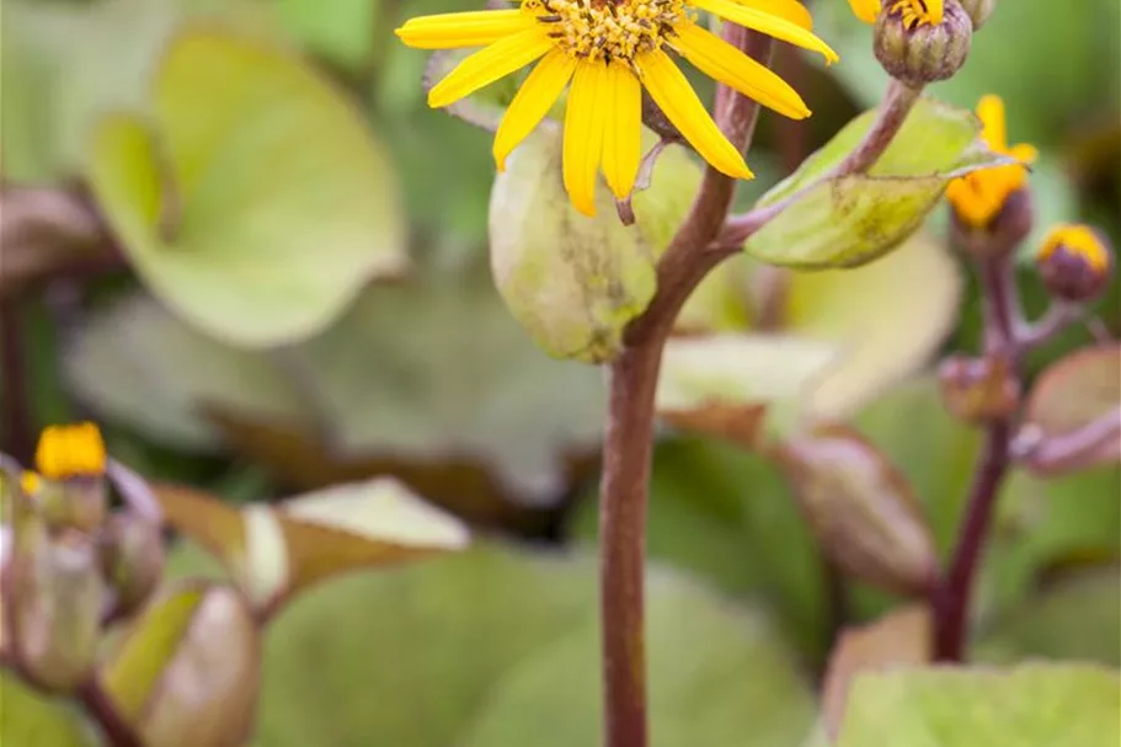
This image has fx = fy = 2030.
Question: Which is at a greater distance from the camera, the thick plant stem @ 983,478 or the spot at 694,481? Answer in a sentence.
Answer: When the thick plant stem @ 983,478 and the spot at 694,481 are compared by camera distance, the farther is the spot at 694,481.

Question: Calculate the distance from the thick plant stem @ 983,478 to the closed bud @ 860,510. In cm, please. Round it. Answer in a sentence.
Answer: The real-world distance between the thick plant stem @ 983,478 and the closed bud @ 860,510 is approximately 3 cm.

Question: Tell me the distance between the camera and the blurred leaf @ 249,191. In cm, please. Round it. Answer in a sentence.
Answer: Seen from the camera, the blurred leaf @ 249,191 lies at a depth of 53 cm.

